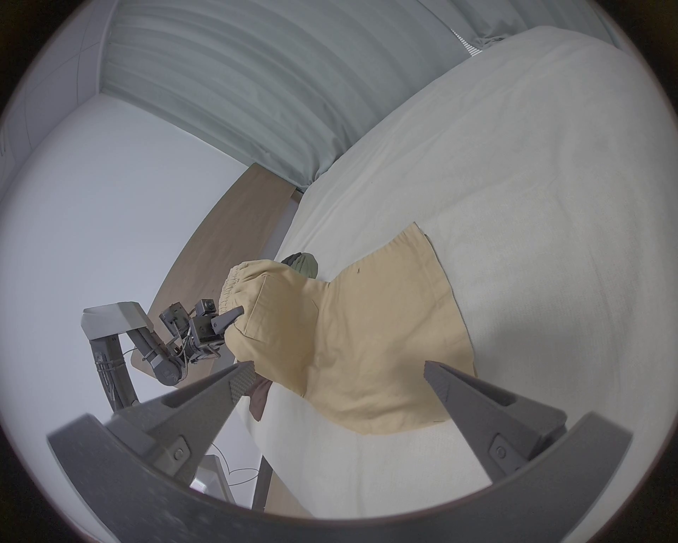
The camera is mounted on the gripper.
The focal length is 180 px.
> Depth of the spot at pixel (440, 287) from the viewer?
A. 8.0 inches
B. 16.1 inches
A
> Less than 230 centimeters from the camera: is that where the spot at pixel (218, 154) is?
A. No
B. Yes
B
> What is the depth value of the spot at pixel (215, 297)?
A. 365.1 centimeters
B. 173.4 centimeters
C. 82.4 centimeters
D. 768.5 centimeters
C
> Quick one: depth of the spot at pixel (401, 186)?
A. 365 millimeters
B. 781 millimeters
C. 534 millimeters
A
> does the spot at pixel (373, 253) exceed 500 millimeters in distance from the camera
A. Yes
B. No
B
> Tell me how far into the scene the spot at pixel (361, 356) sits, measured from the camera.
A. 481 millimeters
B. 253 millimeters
B
